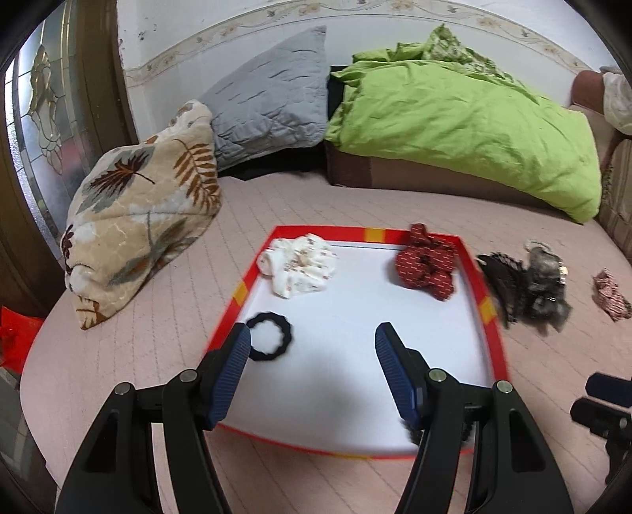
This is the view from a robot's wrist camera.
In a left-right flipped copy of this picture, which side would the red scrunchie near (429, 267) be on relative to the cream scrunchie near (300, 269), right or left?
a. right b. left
b. left
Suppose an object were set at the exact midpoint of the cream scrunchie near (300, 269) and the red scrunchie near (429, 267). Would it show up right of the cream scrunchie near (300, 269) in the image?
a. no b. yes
b. yes
